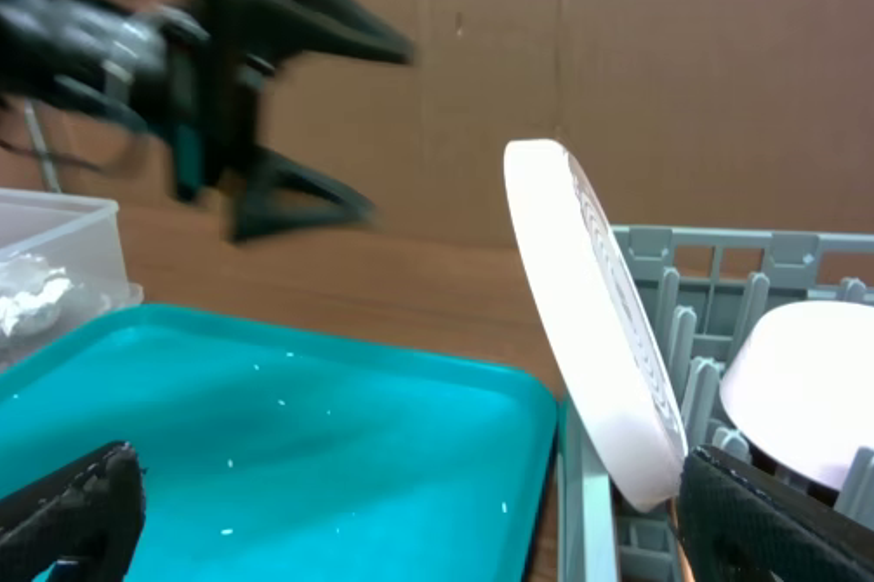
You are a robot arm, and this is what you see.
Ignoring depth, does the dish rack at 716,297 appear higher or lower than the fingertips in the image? The dish rack at 716,297 is higher in the image.
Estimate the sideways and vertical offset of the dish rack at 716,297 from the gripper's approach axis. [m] To line the gripper up with the dish rack at 716,297 in its own frame, it should move 0.225 metres to the right and 0.121 metres down.
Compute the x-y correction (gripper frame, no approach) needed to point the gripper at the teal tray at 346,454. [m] You'd move 0.041 metres to the left and 0.186 metres down.
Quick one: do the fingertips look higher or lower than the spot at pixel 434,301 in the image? The fingertips are lower in the image.
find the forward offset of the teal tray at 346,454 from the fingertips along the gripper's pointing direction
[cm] 20.5 centimetres.
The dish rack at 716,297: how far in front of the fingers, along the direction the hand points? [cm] Approximately 29.7 centimetres.
